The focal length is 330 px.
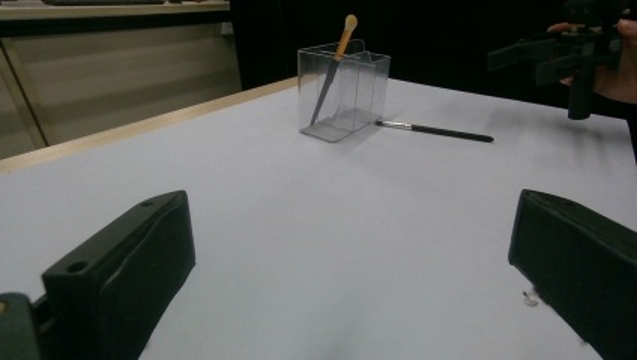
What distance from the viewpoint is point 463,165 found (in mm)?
354

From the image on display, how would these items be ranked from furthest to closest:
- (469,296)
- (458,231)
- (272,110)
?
1. (272,110)
2. (458,231)
3. (469,296)

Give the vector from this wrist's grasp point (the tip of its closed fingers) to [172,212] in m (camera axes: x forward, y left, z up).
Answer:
(-0.033, 0.046, 0.000)

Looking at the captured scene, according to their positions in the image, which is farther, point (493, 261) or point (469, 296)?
point (493, 261)

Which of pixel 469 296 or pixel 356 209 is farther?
pixel 356 209

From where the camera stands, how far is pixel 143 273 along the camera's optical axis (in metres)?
0.069

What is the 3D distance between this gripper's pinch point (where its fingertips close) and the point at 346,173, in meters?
0.223

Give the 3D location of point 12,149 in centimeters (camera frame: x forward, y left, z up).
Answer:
(117.6, 111.2, 11.4)

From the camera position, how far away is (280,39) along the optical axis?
1.323 meters

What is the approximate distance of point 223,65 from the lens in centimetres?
186.8

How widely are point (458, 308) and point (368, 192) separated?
0.132m

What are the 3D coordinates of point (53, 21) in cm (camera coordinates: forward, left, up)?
(85.6, 70.2, 42.0)

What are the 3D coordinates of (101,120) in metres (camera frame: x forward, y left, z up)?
(1.407, 0.945, 0.260)

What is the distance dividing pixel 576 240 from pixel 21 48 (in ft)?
5.139

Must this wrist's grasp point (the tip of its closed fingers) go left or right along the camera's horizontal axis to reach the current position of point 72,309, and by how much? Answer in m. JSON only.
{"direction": "left", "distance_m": 0.052}

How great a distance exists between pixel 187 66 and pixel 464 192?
5.590 feet

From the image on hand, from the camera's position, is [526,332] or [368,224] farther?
[368,224]

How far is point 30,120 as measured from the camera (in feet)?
3.911

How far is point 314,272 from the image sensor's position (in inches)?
8.59

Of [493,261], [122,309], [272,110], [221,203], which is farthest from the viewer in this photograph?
[272,110]

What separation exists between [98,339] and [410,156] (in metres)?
0.348

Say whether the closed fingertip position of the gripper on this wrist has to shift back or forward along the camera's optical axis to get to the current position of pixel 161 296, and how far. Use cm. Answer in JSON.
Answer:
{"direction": "back", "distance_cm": 3.8}

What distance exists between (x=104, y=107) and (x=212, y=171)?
137.9cm

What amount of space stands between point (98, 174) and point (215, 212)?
0.467 ft

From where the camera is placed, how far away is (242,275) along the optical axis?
0.214 meters

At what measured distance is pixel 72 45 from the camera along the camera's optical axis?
123.1 cm

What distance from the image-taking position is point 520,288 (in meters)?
0.211
